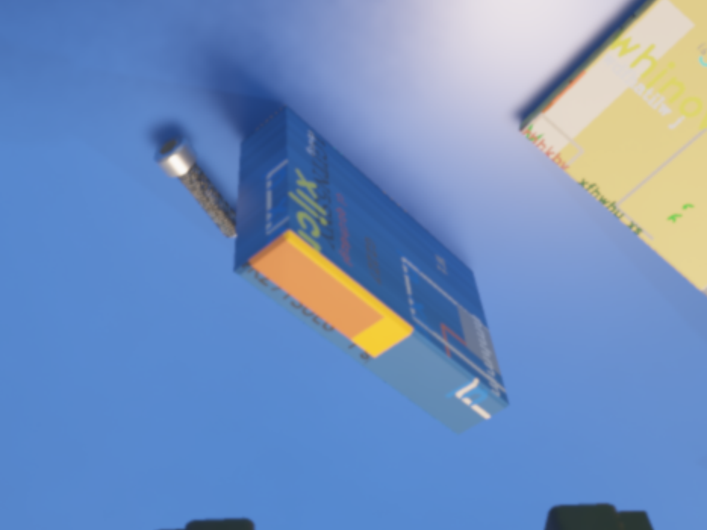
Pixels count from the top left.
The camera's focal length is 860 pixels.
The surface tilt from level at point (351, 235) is 90°.
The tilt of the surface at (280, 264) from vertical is 90°.
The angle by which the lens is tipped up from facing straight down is 42°.
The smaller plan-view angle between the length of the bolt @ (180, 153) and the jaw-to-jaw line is 62°.
